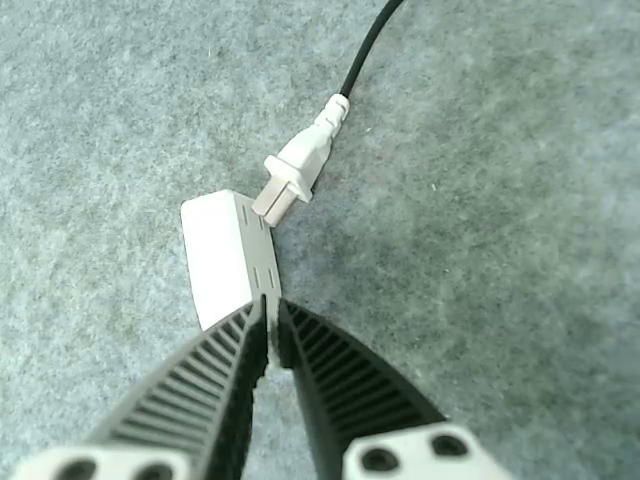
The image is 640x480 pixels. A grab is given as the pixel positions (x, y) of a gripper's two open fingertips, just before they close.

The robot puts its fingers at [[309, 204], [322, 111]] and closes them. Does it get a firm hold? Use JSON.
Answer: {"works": false, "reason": "finger_hits_object"}

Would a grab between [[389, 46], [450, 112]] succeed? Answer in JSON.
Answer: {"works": false, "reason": "misses"}

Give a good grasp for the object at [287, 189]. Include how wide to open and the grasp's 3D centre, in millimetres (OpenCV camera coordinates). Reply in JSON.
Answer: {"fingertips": [[274, 141], [344, 193]], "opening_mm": 37, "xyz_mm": [-4, -27, 168]}

